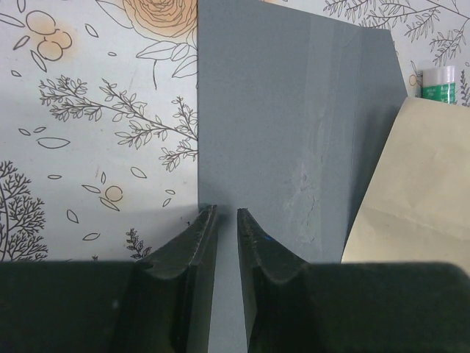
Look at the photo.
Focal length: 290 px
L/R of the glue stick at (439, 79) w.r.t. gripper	Right
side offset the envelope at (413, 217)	Right: 11.6 centimetres
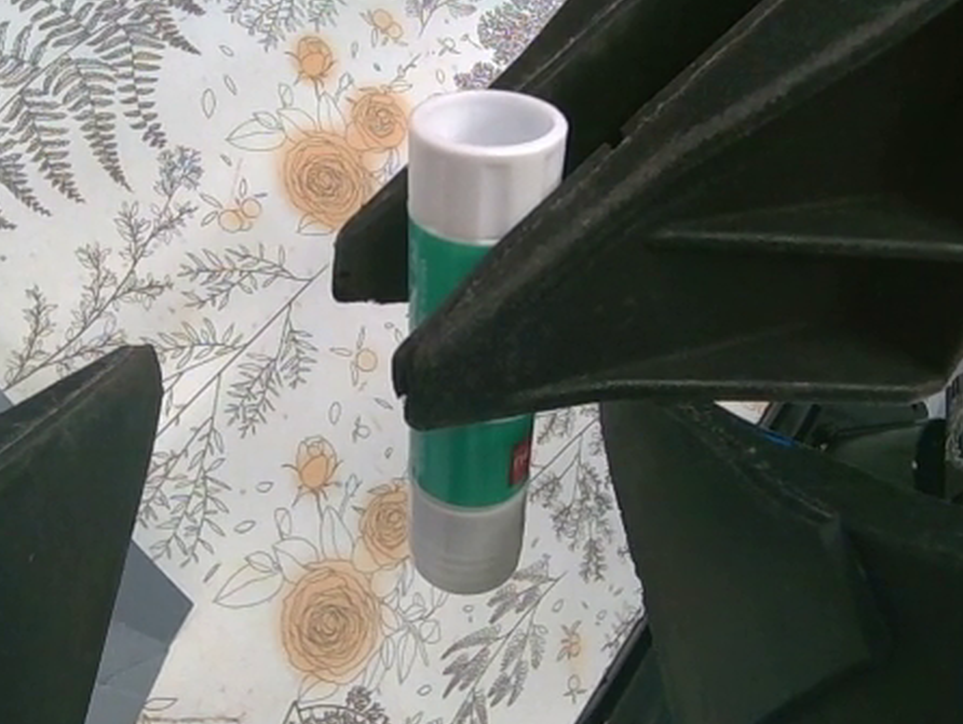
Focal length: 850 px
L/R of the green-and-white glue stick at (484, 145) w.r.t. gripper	Right
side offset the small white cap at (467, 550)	Right: 1.4 centimetres
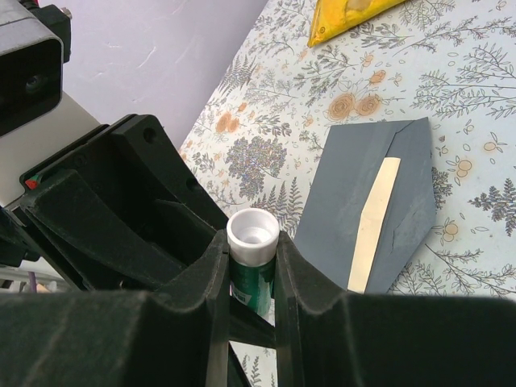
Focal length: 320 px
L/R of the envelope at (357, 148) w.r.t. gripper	Right
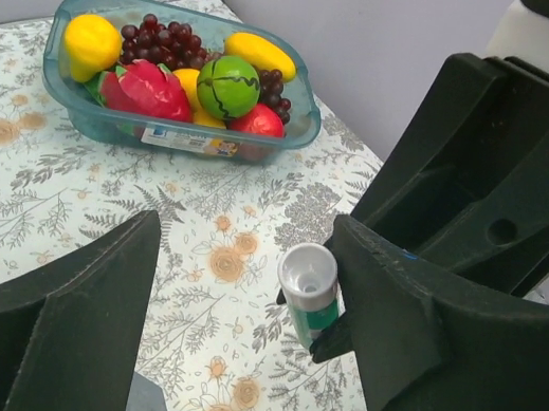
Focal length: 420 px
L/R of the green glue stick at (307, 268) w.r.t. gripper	Right
